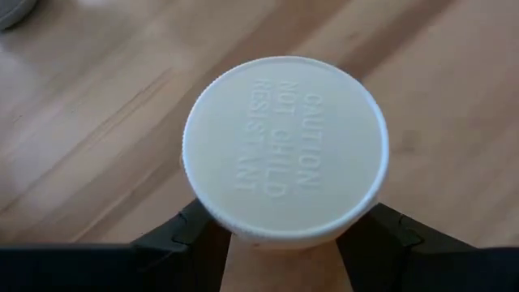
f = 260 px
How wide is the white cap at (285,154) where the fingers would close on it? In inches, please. A grasp on the white cap at (285,154) requires a jaw opening of about 1.9 inches.
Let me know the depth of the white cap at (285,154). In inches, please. From the lens, the white cap at (285,154) is about 2.4 inches away.
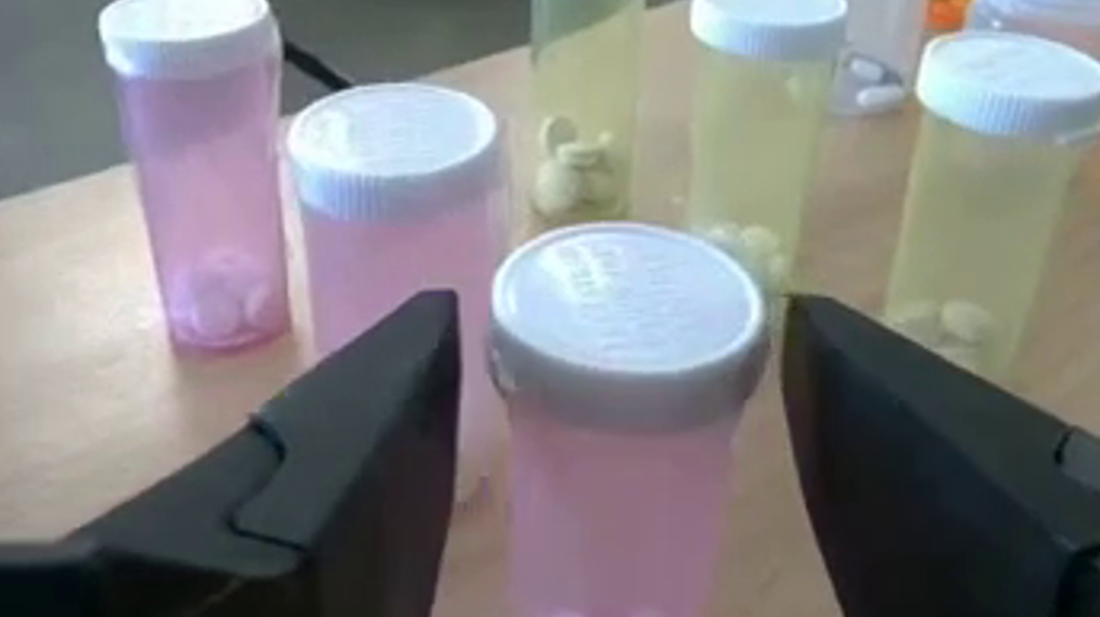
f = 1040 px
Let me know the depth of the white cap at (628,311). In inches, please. From the lens, the white cap at (628,311) is about 3.9 inches away.
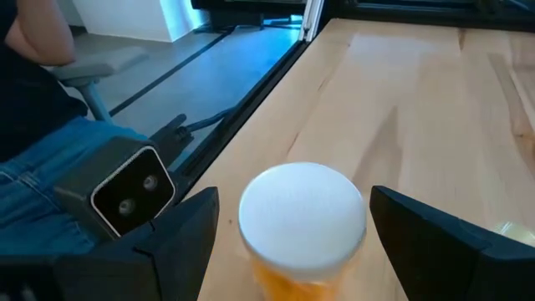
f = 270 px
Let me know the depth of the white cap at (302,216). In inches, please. From the lens, the white cap at (302,216) is about 3.7 inches away.
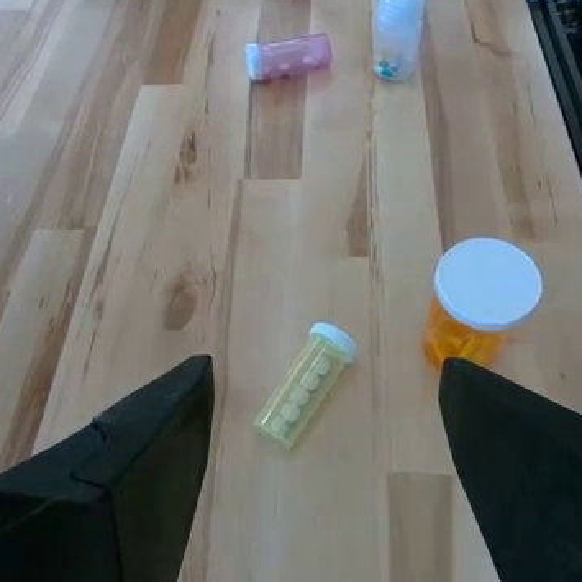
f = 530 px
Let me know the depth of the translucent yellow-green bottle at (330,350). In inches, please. From the lens, the translucent yellow-green bottle at (330,350) is about 11.5 inches away.
